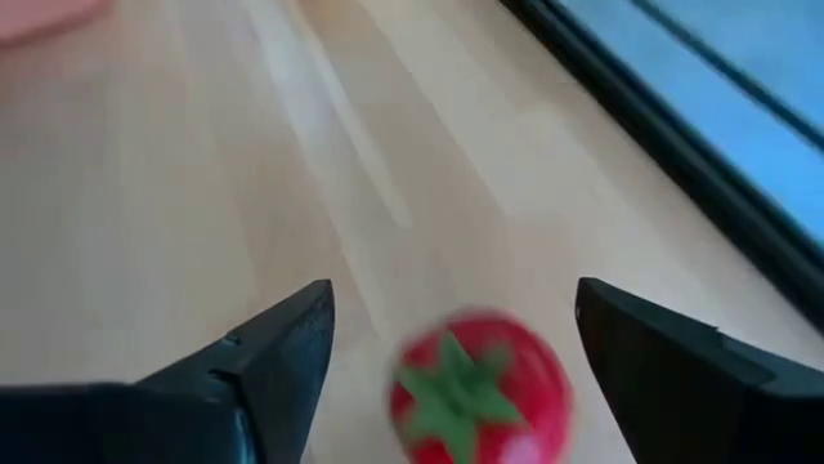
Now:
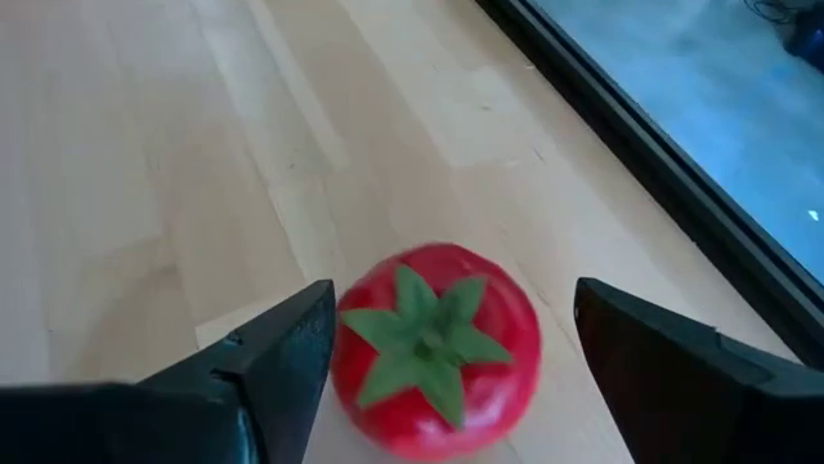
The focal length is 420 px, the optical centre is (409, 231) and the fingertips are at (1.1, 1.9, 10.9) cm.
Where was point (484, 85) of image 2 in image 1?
[539, 125]
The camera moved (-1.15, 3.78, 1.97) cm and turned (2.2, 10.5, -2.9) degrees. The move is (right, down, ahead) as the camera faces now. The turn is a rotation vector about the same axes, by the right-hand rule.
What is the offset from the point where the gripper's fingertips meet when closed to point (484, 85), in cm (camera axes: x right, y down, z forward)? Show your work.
In image 1: (539, 125)
Lens distortion: small
With the camera's turn undone = (539, 125) rotated by (-2.2, -10.5, 2.9) degrees = (462, 150)
Shift in y = 150 − 85 = 65 px
Pixels from centre = 150 − 231 = -81 px
Depth = (focal length × move down − pixels from centre × move ahead) ÷ shift = (420 × 3.78 − (-81) × 1.97) ÷ 65 = (1587.6 − (-159.57)) ÷ 65 = 1747.17 ÷ 65 = 26.9 cm
Right of the camera = (x − centre x) × depth ÷ focal length = (484 − 409) × 26.9 ÷ 420 = 4.8 cm
Down from the camera = (y − centre y) × depth ÷ focal length = (85 − 231) × 26.9 ÷ 420 = -9.4 cm
From the fingertips = (right, down, depth) − fingertips = (4.8, -9.4, 26.9) − (1.1, 1.9, 10.9) = (3.7, -11.3, 16.0) cm
If I closed now, would that point be between the fingertips? no
